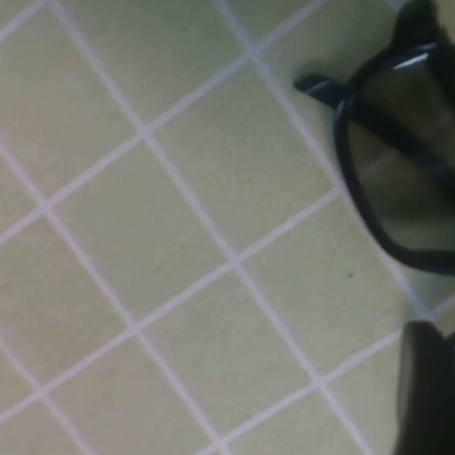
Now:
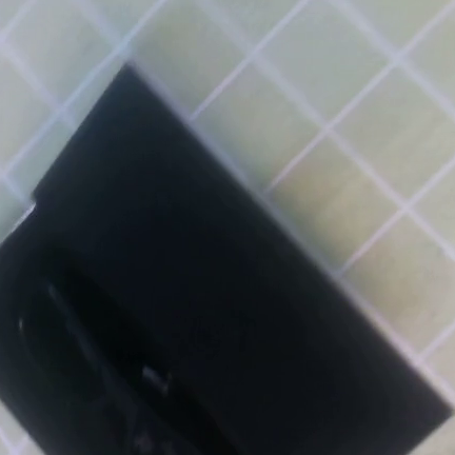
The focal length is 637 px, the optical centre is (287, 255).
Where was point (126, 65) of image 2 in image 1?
out of view
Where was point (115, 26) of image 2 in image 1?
out of view
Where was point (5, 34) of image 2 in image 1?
out of view
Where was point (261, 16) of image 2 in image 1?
out of view
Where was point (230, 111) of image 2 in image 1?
out of view
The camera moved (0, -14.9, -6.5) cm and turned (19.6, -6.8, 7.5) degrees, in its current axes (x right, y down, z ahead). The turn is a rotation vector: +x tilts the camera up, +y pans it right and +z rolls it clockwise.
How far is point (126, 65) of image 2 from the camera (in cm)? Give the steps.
In image 1: out of view, so can't triangulate
Depth ≈ 31.6 cm
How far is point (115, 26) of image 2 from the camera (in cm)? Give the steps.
In image 1: out of view, so can't triangulate
Depth ≈ 32.0 cm
